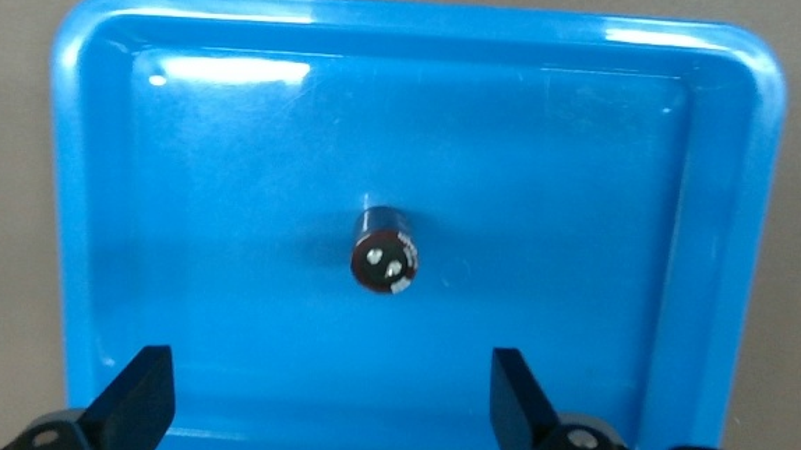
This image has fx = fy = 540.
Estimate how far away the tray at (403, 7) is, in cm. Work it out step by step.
Physical span ≈ 33.2 cm
Edges: (60, 242), (756, 256)
Apparent span = √((756 − 60)² + (256 − 242)²) = 696 px
Depth = focal length × physical span / apparent span = 540 × 33.2 / 696 = 25.8 cm
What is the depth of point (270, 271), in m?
0.288
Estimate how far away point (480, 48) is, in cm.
25.4
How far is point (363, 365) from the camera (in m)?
0.298
